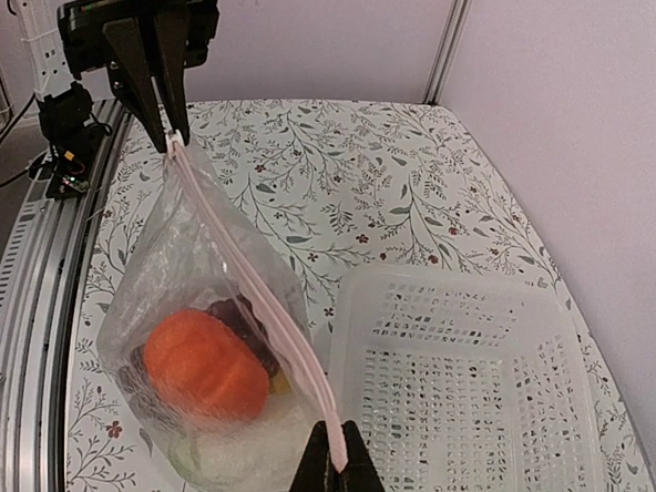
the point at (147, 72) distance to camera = 174 mm
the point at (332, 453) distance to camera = 76 mm
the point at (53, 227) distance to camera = 462 mm
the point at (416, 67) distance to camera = 812 mm
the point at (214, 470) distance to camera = 183 mm
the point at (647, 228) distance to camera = 383 mm
